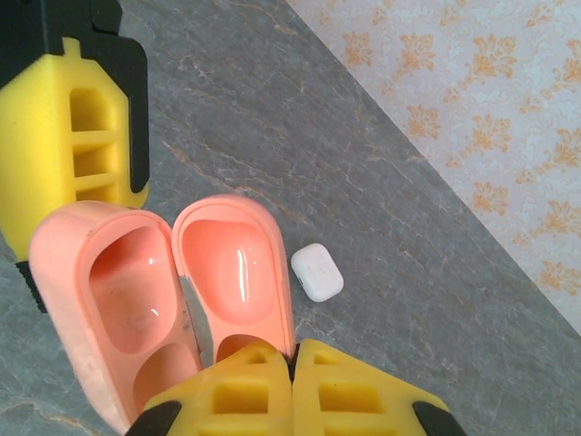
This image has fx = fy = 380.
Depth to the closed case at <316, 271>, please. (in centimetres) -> 39.1 cm.
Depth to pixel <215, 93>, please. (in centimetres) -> 46.4 cm.
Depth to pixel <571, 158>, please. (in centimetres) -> 43.0 cm.
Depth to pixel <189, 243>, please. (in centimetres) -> 7.8 cm.
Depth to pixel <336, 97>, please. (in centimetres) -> 54.2 cm.
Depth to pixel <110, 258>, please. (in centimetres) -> 7.7 cm.
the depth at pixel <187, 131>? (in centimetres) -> 42.7 cm.
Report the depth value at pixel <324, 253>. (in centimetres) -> 40.4 cm.
